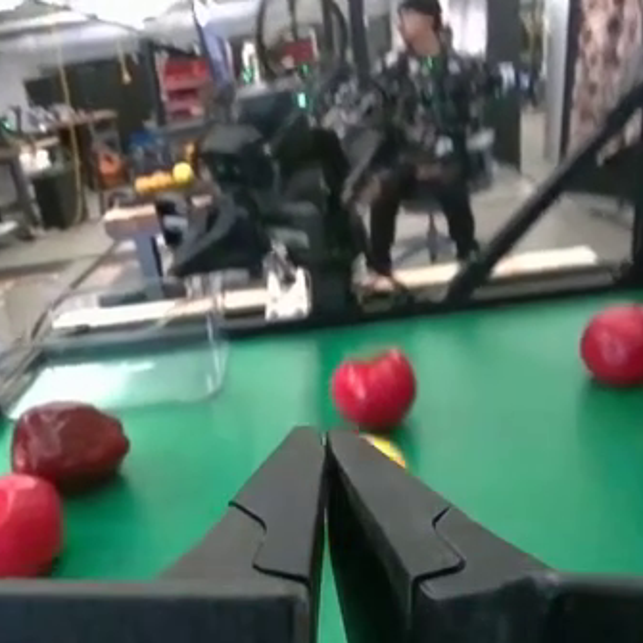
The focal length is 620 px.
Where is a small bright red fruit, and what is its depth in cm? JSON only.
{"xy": [626, 336], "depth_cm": 49.5}
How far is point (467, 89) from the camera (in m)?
1.791
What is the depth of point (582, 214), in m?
3.701
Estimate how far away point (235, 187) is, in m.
0.556
